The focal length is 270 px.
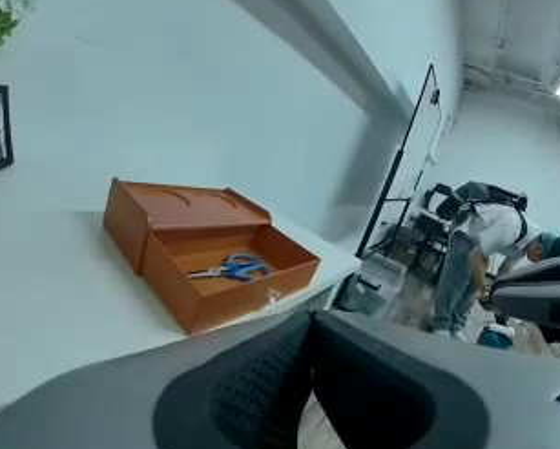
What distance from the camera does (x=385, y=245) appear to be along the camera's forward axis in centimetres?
337.9

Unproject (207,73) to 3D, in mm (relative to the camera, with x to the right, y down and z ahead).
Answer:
(-251, -486, 816)

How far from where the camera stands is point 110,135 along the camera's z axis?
687mm

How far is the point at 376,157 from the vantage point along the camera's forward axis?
2340 mm

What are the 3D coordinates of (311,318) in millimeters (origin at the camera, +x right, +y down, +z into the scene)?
(12, 38, 110)

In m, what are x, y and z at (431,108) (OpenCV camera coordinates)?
(1.213, -0.915, 1.878)

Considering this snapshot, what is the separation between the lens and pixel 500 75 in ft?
10.775

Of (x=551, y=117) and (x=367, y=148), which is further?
(x=551, y=117)

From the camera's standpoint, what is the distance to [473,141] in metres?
4.047

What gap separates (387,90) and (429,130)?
2.793 feet

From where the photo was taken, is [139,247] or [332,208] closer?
[139,247]

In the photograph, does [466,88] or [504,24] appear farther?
[466,88]

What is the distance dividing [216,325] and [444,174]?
5.118m

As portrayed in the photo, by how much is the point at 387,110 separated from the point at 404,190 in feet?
2.392

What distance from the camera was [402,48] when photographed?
144.3 cm

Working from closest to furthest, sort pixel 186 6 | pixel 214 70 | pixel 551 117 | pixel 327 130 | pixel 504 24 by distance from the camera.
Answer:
pixel 186 6 → pixel 214 70 → pixel 327 130 → pixel 504 24 → pixel 551 117

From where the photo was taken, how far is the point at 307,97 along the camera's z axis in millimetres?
1261

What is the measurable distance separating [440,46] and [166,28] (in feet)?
8.671

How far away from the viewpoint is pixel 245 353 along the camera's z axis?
0.089 metres

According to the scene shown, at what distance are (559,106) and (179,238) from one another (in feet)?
19.862

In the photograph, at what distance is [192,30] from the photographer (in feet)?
2.299

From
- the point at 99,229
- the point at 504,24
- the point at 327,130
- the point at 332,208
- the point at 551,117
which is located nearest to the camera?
the point at 99,229

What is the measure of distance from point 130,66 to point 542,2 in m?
4.024
